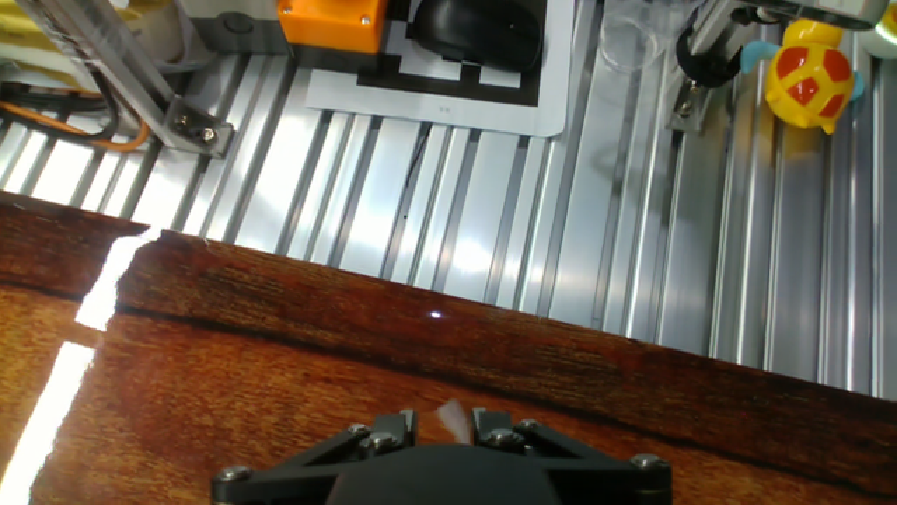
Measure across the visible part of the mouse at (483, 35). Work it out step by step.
Actual span ≈ 10.6 cm
Opposite edges: (414, 35), (541, 35)
Span in the image = 541 − 414 = 127 px
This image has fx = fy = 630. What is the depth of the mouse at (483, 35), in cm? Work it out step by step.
Depth = focal length × actual span / span in the image = 630 × 10.6 / 127 = 52.6 cm
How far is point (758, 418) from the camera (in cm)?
44.3
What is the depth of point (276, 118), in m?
0.511
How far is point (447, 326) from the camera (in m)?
0.456
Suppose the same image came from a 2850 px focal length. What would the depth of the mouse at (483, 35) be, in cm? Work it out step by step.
Depth = focal length × actual span / span in the image = 2850 × 10.6 / 127 = 237.9 cm
